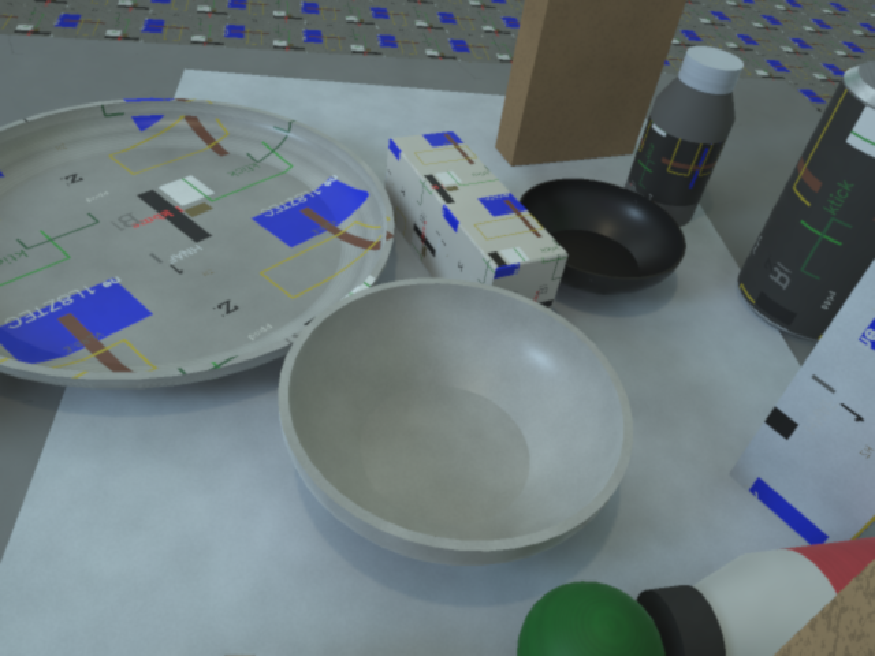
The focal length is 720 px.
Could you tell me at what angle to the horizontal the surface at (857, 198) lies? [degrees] 90
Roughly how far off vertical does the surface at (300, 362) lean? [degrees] 12
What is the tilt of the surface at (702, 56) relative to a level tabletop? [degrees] 2
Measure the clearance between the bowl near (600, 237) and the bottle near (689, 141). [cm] 2
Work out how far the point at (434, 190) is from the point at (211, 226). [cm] 11
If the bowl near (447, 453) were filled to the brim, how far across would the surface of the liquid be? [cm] 12
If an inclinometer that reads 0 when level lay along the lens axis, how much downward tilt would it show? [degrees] 43
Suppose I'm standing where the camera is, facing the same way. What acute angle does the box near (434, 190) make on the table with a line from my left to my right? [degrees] 64
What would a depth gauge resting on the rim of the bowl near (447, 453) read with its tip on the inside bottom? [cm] 3
